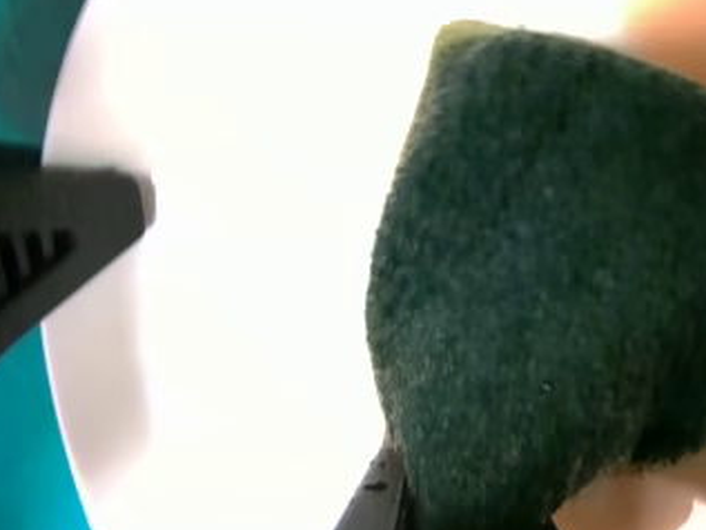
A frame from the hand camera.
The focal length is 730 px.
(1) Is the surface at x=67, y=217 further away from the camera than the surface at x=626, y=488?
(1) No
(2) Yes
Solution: 2
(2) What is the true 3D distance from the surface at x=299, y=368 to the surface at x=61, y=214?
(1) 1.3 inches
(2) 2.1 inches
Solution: 2
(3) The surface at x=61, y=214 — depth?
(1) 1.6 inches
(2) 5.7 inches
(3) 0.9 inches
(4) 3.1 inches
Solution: 2
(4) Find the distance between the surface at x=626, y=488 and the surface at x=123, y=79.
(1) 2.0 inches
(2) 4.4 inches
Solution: 2
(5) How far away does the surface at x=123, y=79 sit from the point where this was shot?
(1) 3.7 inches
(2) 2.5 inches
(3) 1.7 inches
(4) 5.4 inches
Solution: 4
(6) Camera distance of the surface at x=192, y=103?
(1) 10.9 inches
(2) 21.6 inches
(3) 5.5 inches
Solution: 3
